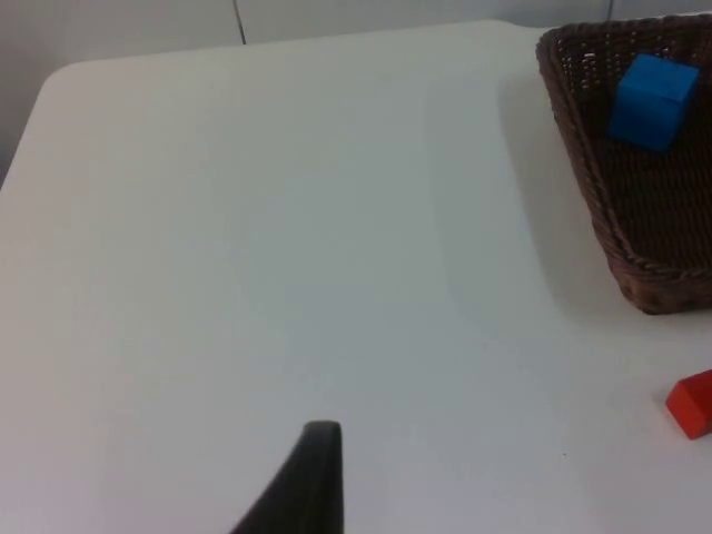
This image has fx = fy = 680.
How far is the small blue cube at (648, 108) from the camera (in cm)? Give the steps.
Real size ≈ 6.8 cm
Edge pixels: (637, 145), (664, 60)
Size in the image = √((664 − 637)² + (145 − 60)²) = 89 px
Depth = focal length × real size ÷ size in the image = 680 × 6.8 ÷ 89 = 52.0 cm
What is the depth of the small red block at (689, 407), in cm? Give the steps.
Real size ≈ 3.7 cm
Edge pixels: (689, 377), (689, 437)
Size in the image = 437 − 377 = 60 px
Depth = focal length × real size ÷ size in the image = 680 × 3.7 ÷ 60 = 41.9 cm
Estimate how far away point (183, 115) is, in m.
0.670
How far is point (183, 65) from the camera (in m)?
0.728
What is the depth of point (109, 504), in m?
0.417
